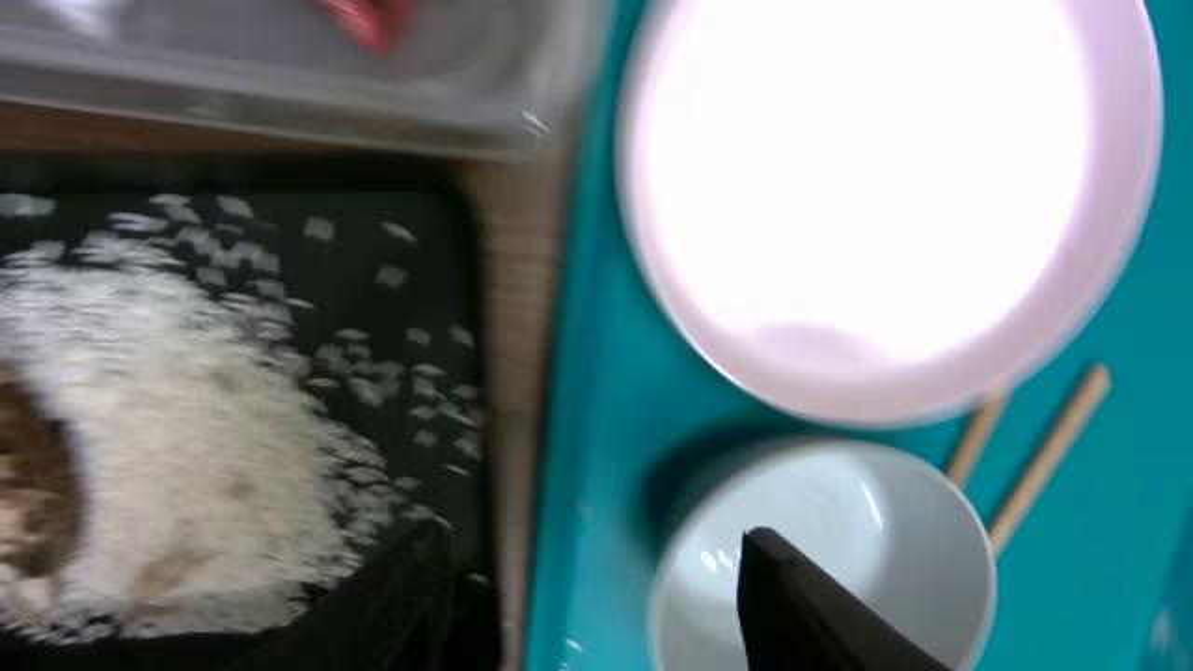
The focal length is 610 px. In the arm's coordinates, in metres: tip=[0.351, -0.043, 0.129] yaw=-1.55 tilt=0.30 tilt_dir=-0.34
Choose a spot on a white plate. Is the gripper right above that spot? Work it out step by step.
White plate: at (888, 155)
Spot straight below the gripper: (558, 370)
Offset right in the image ≈ 0.120 m
Offset up in the image ≈ 0.078 m
Image right, in the arm's axes = (cos(yaw), sin(yaw)) = (cos(-1.55), sin(-1.55)) = (0.021, -1.000)
Image up, in the arm's axes = (-sin(yaw), cos(yaw)) = (1.000, 0.021)
Move = offset right × image right + offset up × image up = 0.120 × (0.021, -1.000) + 0.078 × (1.000, 0.021) = (0.081, -0.118) m
New position = tip + move = (0.351, -0.043) + (0.081, -0.118) = (0.432, -0.161) m
Length of the move = √(0.081² + (-0.118)²) = 0.143 m
Lined up (within 0.02 m)? 0.143 ≥ 0.02, so no
